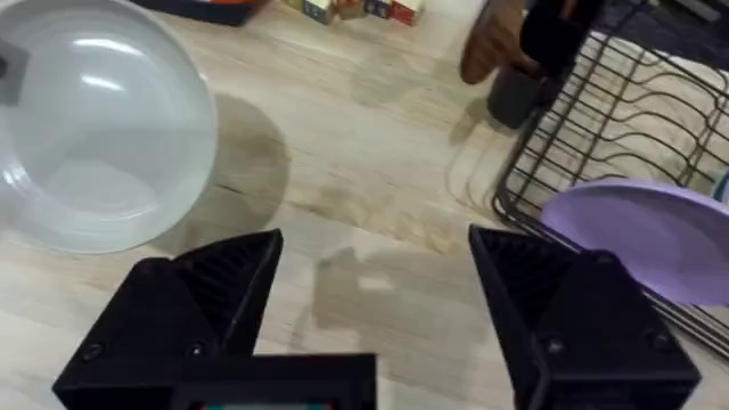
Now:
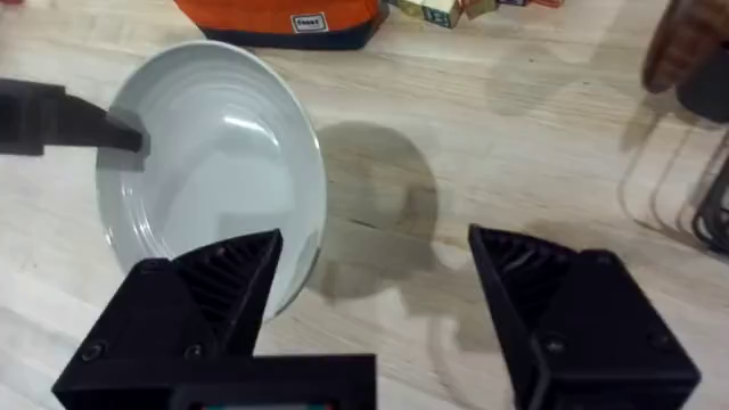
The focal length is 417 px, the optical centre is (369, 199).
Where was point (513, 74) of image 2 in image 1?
[374, 73]
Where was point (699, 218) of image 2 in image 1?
[496, 198]
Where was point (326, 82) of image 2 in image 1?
[202, 51]
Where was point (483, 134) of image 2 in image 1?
[346, 120]
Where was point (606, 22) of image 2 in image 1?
[445, 45]
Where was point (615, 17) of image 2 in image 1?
[452, 42]
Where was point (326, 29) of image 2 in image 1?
[207, 0]
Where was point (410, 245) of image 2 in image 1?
[274, 211]
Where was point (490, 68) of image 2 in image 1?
[356, 65]
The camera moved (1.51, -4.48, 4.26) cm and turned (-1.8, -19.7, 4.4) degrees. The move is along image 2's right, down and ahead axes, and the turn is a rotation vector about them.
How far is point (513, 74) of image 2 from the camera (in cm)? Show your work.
In image 1: (374, 73)
Lens distortion: small
With the camera's turn undone = (374, 73) rotated by (1.8, 19.7, -4.4) degrees = (513, 44)
Shift in y = 44 − 74 = -30 px
Pixels from centre = 44 − 199 = -155 px
Depth = (focal length × move down − pixels from centre × move ahead) / shift = (417 × (-4.48) − (-155) × 4.26) / (-30) = (-1868.16 − (-660.3)) / (-30) = -1207.86 / (-30) = 40.3 cm
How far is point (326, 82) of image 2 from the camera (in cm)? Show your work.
In image 1: (202, 51)
Lens distortion: small
With the camera's turn undone = (202, 51) rotated by (1.8, 19.7, -4.4) degrees = (342, 55)
Shift in y = 55 − 82 = -27 px
Pixels from centre = 55 − 199 = -144 px
Depth = (focal length × move down − pixels from centre × move ahead) / shift = (417 × (-4.48) − (-144) × 4.26) / (-27) = (-1868.16 − (-613.44)) / (-27) = -1254.72 / (-27) = 46.5 cm
